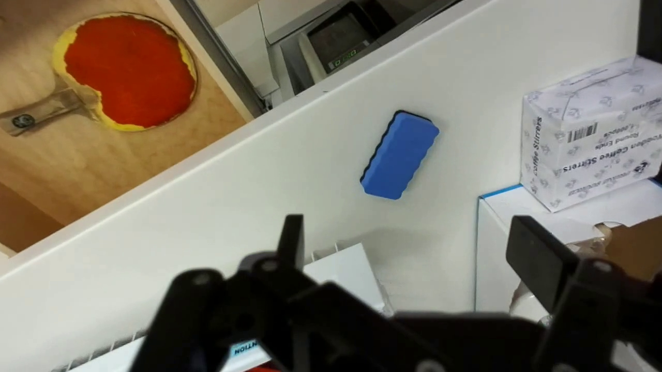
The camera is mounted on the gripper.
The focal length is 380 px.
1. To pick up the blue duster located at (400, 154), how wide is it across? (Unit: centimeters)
5.7cm.
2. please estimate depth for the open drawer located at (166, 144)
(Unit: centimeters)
56.8cm.
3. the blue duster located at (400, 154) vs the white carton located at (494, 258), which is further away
The white carton.
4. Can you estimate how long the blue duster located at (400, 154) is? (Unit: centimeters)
10.9cm.
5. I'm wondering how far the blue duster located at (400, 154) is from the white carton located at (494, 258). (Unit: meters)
0.237m.
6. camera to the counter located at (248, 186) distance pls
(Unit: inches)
17.6in.
